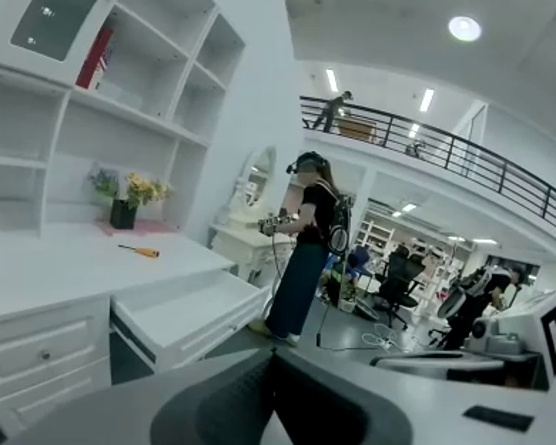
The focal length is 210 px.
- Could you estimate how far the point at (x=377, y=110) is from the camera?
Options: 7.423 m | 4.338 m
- 4.338 m
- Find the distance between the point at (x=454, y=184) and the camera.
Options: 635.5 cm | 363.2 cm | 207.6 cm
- 363.2 cm
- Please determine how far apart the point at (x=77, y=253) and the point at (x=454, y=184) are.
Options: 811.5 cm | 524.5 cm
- 524.5 cm
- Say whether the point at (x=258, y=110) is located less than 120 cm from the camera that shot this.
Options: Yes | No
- No
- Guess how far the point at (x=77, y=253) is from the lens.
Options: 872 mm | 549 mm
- 549 mm
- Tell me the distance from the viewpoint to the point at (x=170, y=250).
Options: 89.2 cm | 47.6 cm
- 89.2 cm
